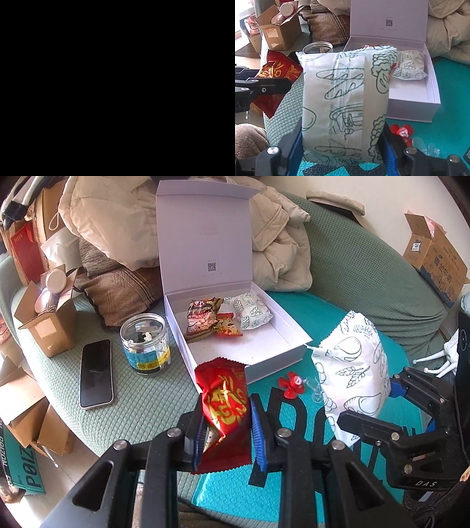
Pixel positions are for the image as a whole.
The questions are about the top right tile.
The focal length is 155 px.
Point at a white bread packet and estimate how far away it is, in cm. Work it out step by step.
Pixel: (343, 97)
Opposite edges: (302, 108), (387, 105)
Span in the image = √((387 - 302)² + (108 - 105)²) = 85 px
Real span ≈ 5.3 cm
Distance from the camera = focal length × real span / span in the image = 155 × 5.3 / 85 = 9.7 cm
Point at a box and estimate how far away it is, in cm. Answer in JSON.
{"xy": [413, 107], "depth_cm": 25.6}
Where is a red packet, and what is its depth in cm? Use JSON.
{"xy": [277, 69], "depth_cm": 17.4}
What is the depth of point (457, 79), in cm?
34.3
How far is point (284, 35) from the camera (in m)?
0.49
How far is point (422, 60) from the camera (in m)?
0.35
